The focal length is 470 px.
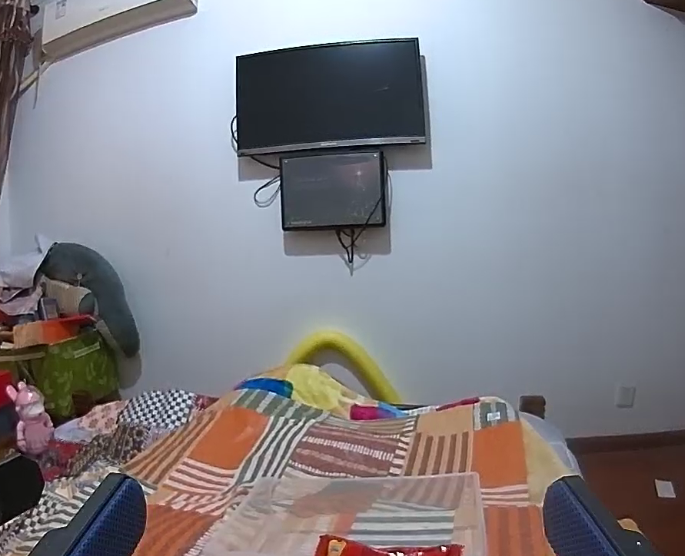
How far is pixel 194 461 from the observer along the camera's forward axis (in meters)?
0.81

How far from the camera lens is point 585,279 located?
1.67m

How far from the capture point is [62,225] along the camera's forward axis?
6.409 feet

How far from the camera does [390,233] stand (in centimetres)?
176.9

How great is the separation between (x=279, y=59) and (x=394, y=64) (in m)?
0.43

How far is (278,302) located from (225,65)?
1.01 m

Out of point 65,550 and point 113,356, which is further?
point 113,356

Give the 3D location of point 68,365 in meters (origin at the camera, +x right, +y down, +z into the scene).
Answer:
(-1.053, 0.301, 1.594)

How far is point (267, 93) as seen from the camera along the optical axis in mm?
1724

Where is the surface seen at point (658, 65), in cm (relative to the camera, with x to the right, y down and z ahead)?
(130.7, -95.8, 154.2)

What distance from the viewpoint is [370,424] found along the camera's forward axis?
93.3 cm

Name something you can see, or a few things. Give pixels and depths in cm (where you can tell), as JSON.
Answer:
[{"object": "clear box", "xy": [357, 517]}, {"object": "bed", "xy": [518, 509], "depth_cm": 47.1}]

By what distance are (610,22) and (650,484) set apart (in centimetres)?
185.3

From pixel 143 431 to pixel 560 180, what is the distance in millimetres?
1652

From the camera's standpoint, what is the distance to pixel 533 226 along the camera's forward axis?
66.43 inches

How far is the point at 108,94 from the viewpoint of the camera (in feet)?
6.18

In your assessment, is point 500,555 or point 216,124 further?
point 216,124

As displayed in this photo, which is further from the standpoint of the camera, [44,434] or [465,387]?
[465,387]
